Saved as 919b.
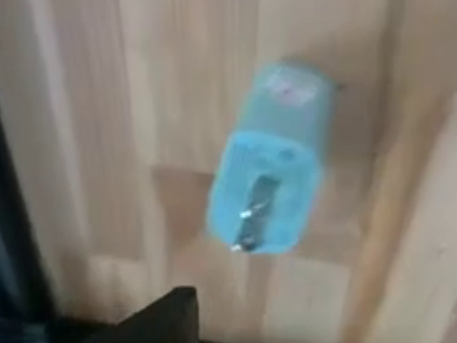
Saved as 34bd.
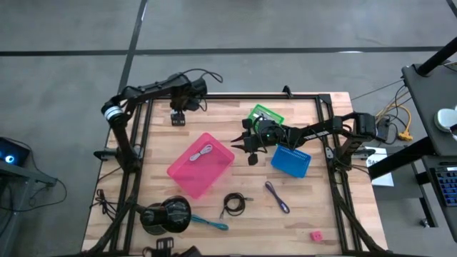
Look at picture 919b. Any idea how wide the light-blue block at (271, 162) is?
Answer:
2.9 cm
